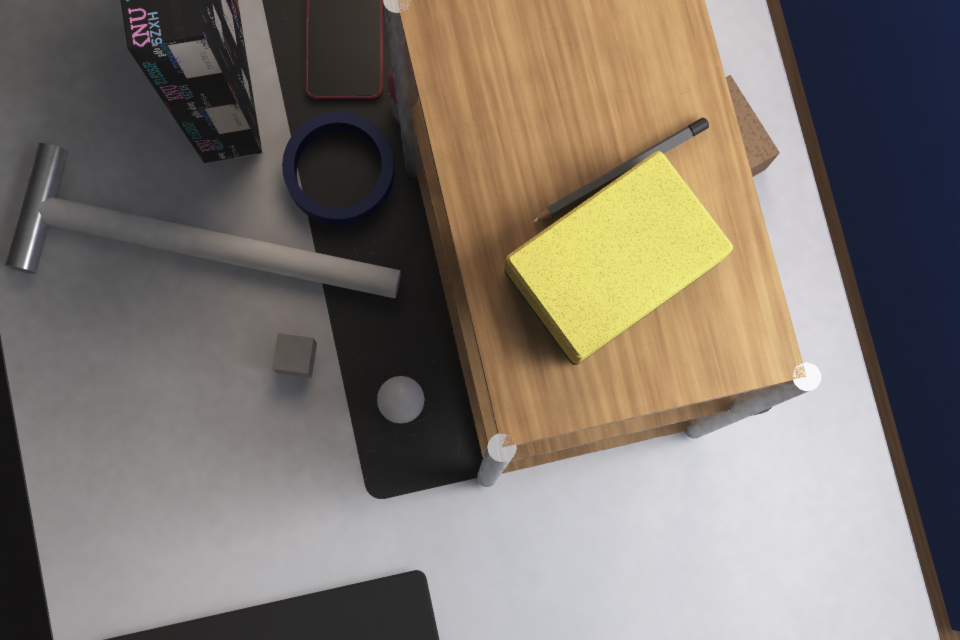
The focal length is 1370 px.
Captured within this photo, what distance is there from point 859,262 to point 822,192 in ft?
0.37

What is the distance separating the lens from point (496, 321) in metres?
0.80

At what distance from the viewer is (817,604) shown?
1.15 m

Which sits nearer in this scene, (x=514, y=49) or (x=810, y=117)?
(x=514, y=49)

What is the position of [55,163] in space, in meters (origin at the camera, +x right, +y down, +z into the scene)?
(-0.365, -0.135, 1.175)

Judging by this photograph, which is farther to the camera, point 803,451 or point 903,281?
point 903,281

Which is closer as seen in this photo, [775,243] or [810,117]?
[775,243]

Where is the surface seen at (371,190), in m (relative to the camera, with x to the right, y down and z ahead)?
(-0.095, -0.114, 1.200)

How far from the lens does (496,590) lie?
114.8 cm

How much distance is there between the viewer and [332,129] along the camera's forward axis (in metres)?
1.20

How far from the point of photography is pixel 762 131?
1.16 m

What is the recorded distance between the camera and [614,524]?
115.8 centimetres

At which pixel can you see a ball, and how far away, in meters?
(400, 399), 1.131 meters

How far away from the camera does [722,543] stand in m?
1.16

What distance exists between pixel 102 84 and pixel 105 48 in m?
0.03

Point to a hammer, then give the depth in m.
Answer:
(169, 236), 1.164 m

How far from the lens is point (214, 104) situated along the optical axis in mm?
1059

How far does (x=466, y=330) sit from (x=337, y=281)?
0.715ft

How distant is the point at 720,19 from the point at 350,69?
0.34 metres
